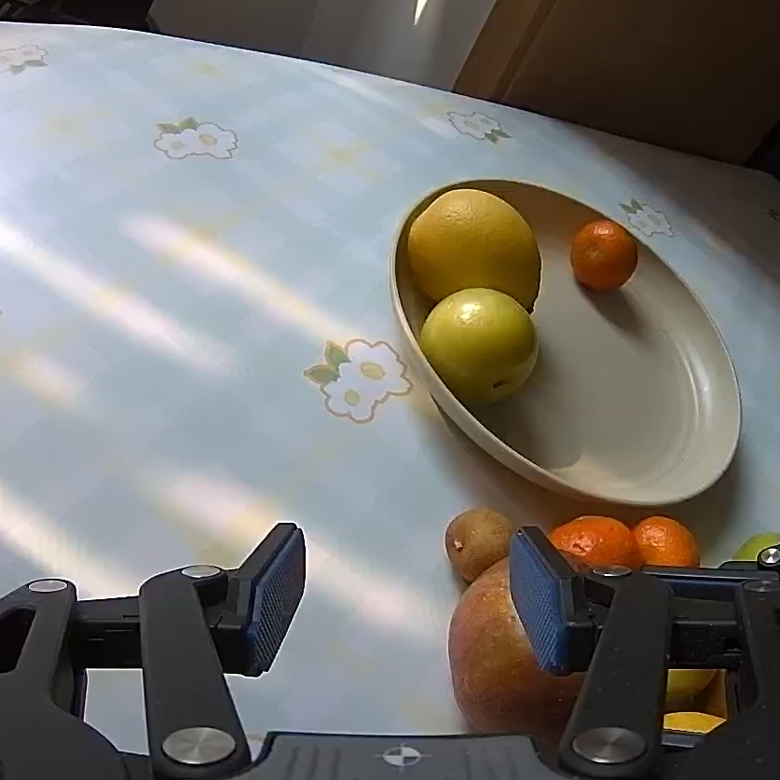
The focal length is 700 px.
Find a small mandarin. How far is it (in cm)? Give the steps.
Position in the image: (604, 253)
Edge pixels: (570, 240), (634, 272)
Size in the image = sqrt((634 - 570)**2 + (272 - 240)**2) = 72 px
Actual size ~ 4.0 cm
Depth = focal length * actual size / size in the image = 700 * 4.0 / 72 = 38.9 cm
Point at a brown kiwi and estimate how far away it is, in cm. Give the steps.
Position in the image: (478, 542)
Edge pixels: (449, 561), (506, 517)
Size in the image = sqrt((506 - 449)**2 + (561 - 517)**2) = 72 px
Actual size ~ 2.6 cm
Depth = focal length * actual size / size in the image = 700 * 2.6 / 72 = 25.3 cm
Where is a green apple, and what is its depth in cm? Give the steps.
Position in the image: (480, 344)
Edge pixels: (441, 300), (521, 387)
Size in the image = sqrt((521 - 441)**2 + (387 - 300)**2) = 118 px
Actual size ~ 4.7 cm
Depth = focal length * actual size / size in the image = 700 * 4.7 / 118 = 27.9 cm
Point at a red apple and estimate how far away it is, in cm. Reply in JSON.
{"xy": [501, 663], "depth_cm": 18.0}
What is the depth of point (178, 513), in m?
0.225
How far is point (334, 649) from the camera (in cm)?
21.8
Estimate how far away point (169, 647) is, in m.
0.080
